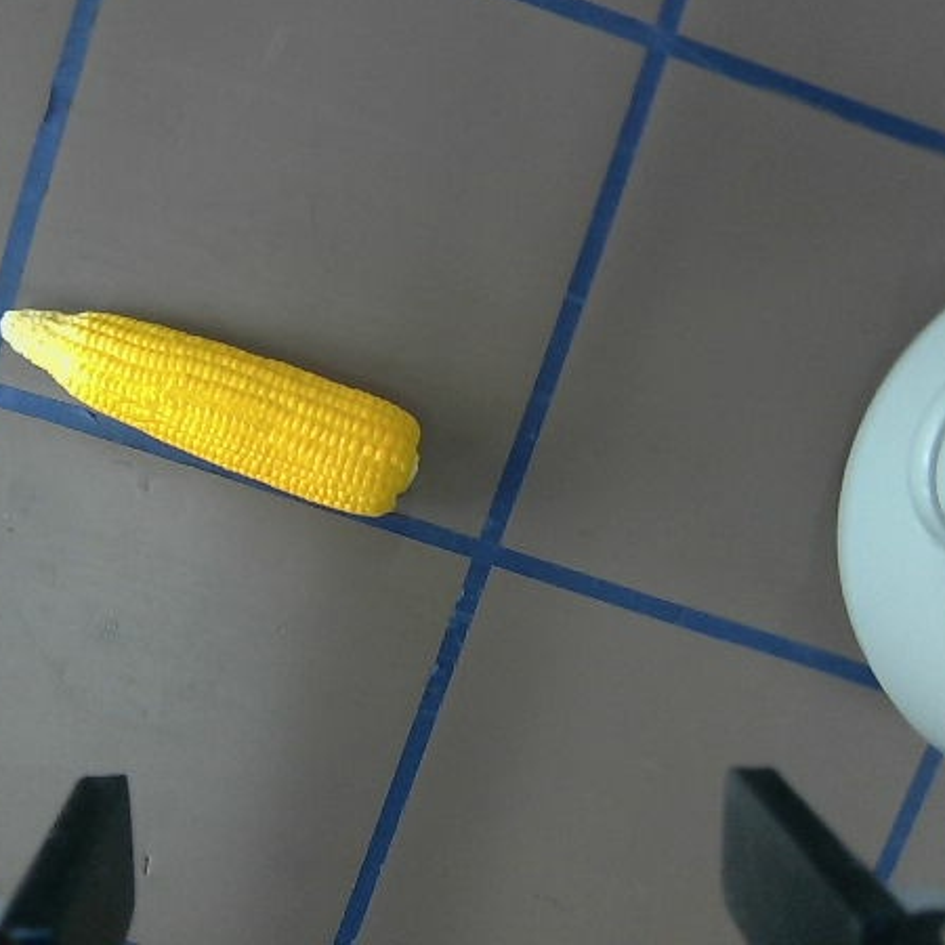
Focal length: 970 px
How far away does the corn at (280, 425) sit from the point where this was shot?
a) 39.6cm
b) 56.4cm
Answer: a)
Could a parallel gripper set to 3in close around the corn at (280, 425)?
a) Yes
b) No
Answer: a)
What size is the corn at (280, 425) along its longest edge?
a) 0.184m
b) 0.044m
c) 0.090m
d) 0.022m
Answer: a)
